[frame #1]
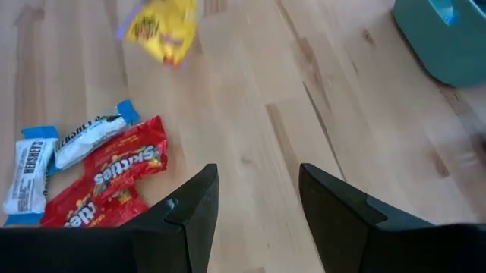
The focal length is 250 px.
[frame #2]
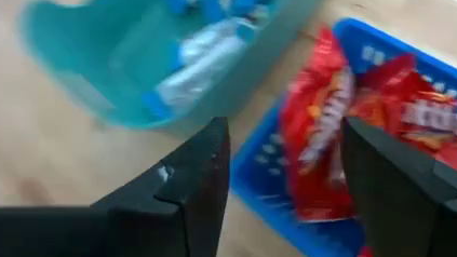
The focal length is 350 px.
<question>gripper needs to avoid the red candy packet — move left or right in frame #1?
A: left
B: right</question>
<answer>B</answer>
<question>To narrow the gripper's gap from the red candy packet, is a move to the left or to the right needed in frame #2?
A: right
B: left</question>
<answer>A</answer>
